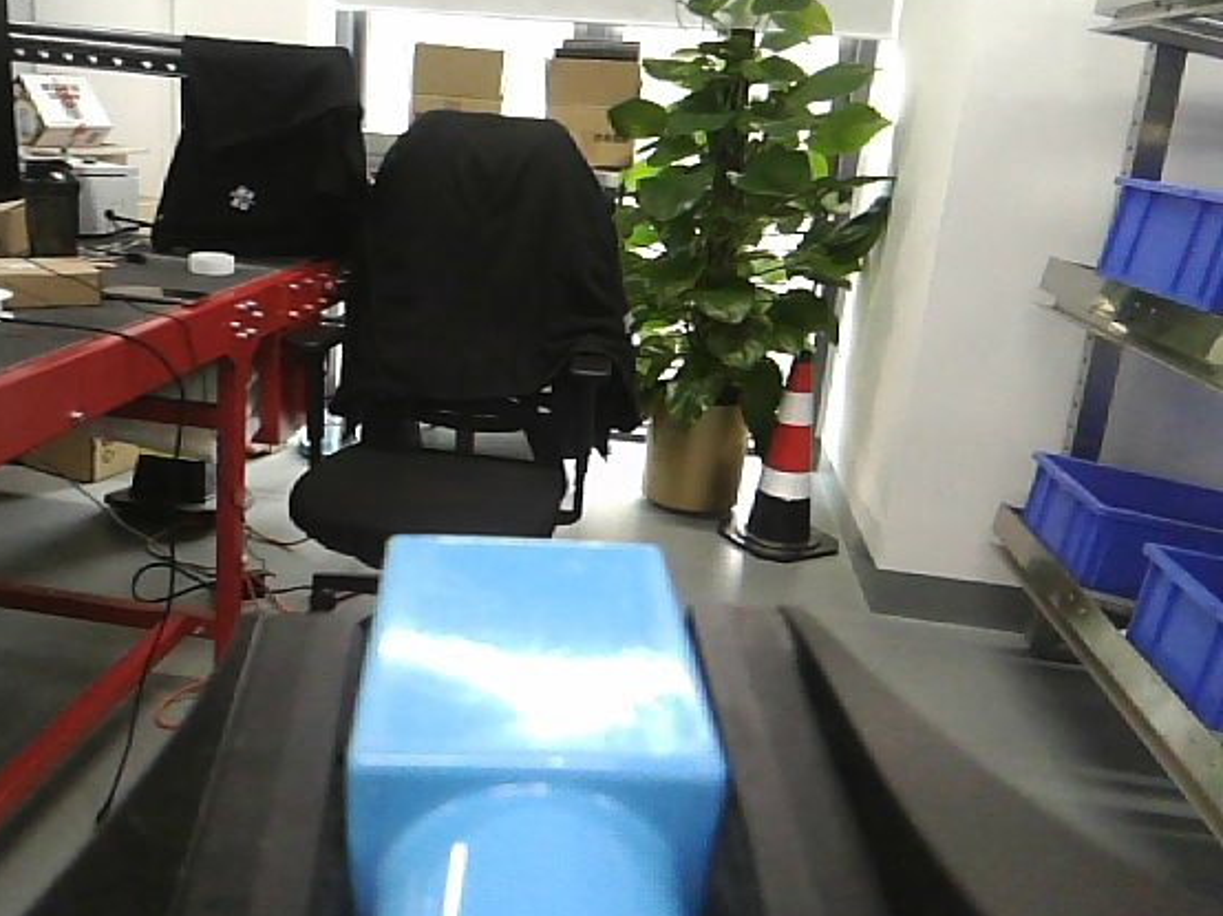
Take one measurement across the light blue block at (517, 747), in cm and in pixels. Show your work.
True span ≈ 2.8 cm
Opposite edges: (349, 747), (722, 747)
Span in pixels = 722 − 349 = 373 px
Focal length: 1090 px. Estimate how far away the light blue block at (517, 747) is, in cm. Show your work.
Depth = focal length × true span / span in pixels = 1090 × 2.8 / 373 = 8.2 cm
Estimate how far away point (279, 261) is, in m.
2.194
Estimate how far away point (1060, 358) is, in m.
2.216
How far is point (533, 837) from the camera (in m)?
0.074
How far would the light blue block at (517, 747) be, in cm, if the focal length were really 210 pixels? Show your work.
Depth = focal length × true span / span in pixels = 210 × 2.8 / 373 = 1.6 cm
